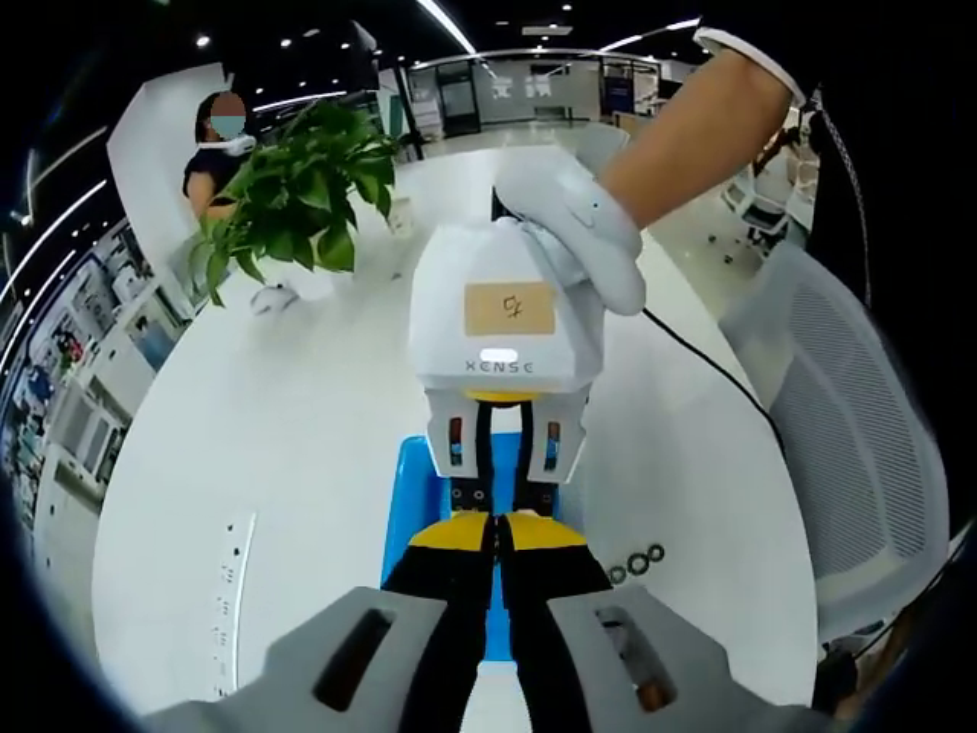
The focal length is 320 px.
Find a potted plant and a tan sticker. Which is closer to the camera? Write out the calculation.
Potted plant: pixel (293, 214), depth ≈ 34.5 cm
Tan sticker: pixel (499, 309), depth ≈ 9.2 cm
Comparison: 9.2 < 34.5
Closer: tan sticker
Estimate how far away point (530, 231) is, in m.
0.100
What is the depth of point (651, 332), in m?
0.368
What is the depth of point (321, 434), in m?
0.323
